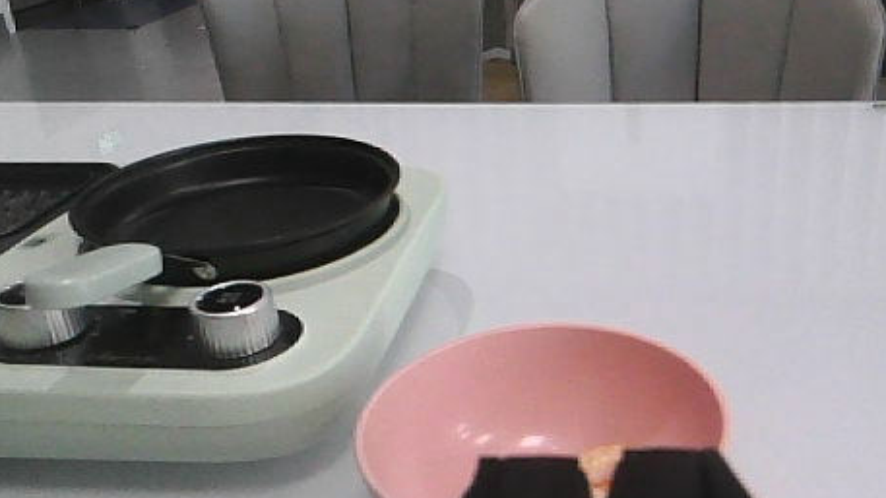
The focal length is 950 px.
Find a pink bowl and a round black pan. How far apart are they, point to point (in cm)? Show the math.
Pink bowl: pixel (520, 388), depth ≈ 39.1 cm
Round black pan: pixel (270, 204), depth ≈ 53.9 cm
Gap in the image plane ≈ 17.2 cm
Depth gap = 53.9 - 39.1 = 14.8 cm
Distance = √(gap in the image plane² + depth gap²) = √(17.2² + 14.8²) = 22.7 cm
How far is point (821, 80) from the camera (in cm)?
122.5
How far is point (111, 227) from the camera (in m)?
0.498
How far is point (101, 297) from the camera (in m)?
0.363
